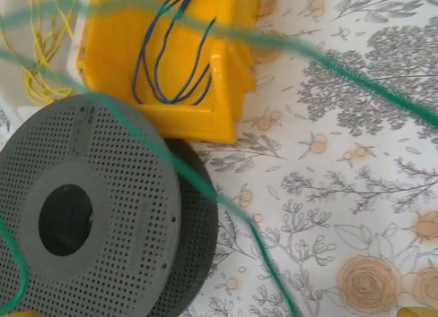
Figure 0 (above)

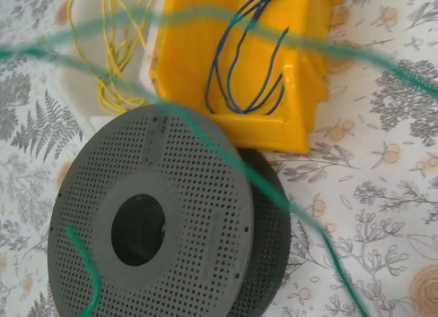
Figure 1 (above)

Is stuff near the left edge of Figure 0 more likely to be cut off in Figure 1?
no
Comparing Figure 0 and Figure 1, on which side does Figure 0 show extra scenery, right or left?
right
